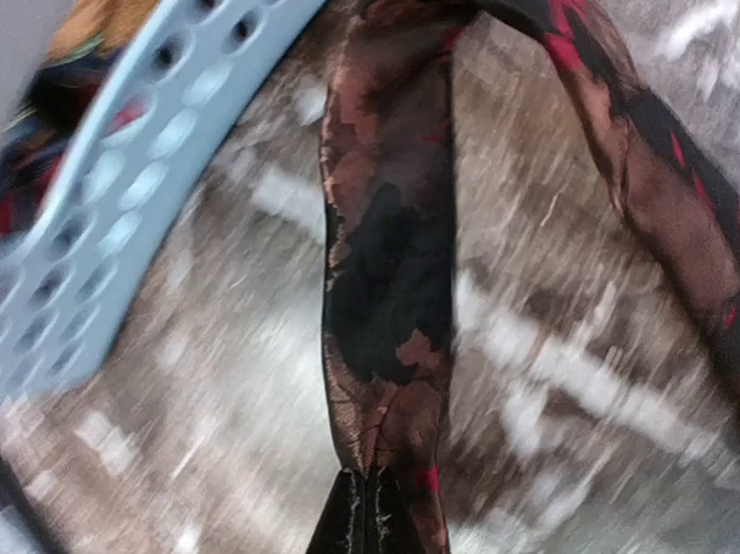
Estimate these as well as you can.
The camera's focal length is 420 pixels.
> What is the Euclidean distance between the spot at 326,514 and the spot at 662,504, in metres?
0.092
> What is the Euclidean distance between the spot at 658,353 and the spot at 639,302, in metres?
0.014
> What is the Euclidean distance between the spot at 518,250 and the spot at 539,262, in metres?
0.006
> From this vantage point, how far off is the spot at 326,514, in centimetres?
7.2
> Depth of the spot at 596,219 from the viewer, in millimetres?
88
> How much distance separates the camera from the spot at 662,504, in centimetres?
8.4
